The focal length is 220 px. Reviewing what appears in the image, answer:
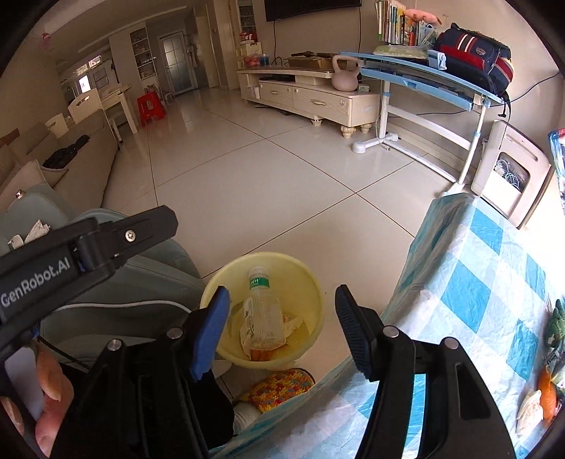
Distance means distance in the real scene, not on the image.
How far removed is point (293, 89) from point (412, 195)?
1.163m

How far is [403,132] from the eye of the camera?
119.7 cm

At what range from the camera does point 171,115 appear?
235.1cm

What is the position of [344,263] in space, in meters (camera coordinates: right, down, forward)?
(0.196, 0.085, 0.669)

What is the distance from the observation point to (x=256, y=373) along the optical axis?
0.456 metres

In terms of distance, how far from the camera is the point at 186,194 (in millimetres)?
1010

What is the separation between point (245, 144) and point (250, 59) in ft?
4.334

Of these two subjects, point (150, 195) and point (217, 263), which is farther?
point (150, 195)

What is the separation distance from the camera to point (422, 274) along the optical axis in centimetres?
18.3

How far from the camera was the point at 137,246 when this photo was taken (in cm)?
8.2

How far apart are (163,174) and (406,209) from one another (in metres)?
1.364

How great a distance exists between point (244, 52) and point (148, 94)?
1.483 metres

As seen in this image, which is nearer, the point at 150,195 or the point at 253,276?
the point at 253,276

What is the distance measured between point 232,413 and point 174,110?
3553 millimetres

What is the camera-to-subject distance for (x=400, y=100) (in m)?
1.051

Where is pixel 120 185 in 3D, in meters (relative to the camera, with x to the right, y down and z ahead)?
(-1.166, -0.371, 1.214)

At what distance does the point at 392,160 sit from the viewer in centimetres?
105.9

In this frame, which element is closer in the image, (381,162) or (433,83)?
(433,83)

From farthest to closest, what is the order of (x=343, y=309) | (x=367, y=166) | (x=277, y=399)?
(x=367, y=166) > (x=277, y=399) > (x=343, y=309)

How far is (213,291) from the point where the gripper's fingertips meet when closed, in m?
0.280

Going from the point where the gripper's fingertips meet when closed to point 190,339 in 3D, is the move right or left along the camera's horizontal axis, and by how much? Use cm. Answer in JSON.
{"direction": "left", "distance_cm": 3.8}

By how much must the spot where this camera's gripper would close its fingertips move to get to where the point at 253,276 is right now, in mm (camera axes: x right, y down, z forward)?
(-59, 43, 295)

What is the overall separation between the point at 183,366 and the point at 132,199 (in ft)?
4.422

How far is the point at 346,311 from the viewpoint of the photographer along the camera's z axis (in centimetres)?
9.8

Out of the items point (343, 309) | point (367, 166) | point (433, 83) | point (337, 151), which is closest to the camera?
point (343, 309)

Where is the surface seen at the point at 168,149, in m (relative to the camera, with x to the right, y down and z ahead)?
(-0.914, -0.697, 1.474)

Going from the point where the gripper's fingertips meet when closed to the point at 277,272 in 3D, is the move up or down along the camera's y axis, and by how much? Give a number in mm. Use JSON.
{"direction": "down", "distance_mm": 35}
